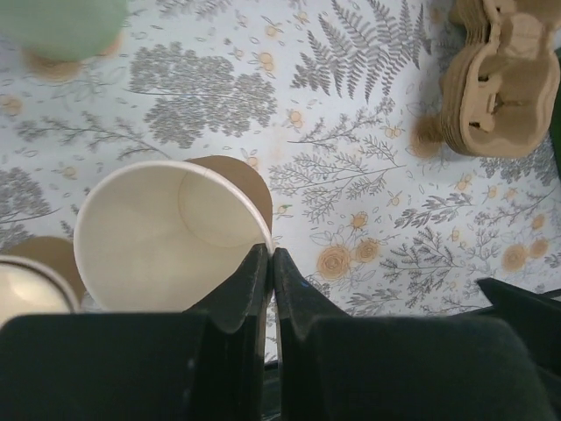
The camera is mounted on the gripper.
Question: Tell me how far it is between the spot at pixel 230,39 and the spot at pixel 421,281. In millimetres, please. A rough figure will do. Leave out the unit.
Answer: 347

Question: Determine the additional camera distance of the spot at pixel 416,105 over the spot at pixel 536,323. In millimetres, please. A rough figure will do. Leave out the unit.
Answer: 134

Question: Looking at this photo, what's the depth of the spot at pixel 421,281? In millimetres, please. A rough figure will do. Leave out the unit.
Answer: 423

Question: What depth would a depth sensor at the camera report for the spot at pixel 230,39? In millimetres, please. A rough figure will do. Leave out the unit.
Answer: 306

